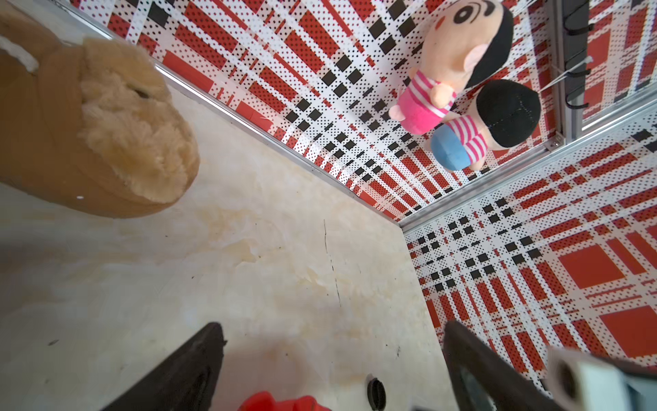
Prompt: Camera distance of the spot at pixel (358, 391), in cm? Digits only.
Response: 30.9

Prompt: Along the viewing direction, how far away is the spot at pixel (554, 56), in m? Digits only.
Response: 0.395

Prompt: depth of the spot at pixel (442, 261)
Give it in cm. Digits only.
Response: 69.3

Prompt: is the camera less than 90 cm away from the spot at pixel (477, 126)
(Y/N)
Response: Y

